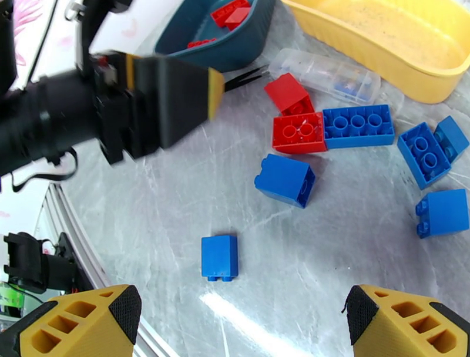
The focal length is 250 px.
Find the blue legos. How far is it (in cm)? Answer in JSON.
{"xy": [285, 179], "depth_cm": 19.7}
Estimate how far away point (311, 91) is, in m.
0.247
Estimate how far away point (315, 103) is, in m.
0.242
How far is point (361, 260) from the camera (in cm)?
17.8
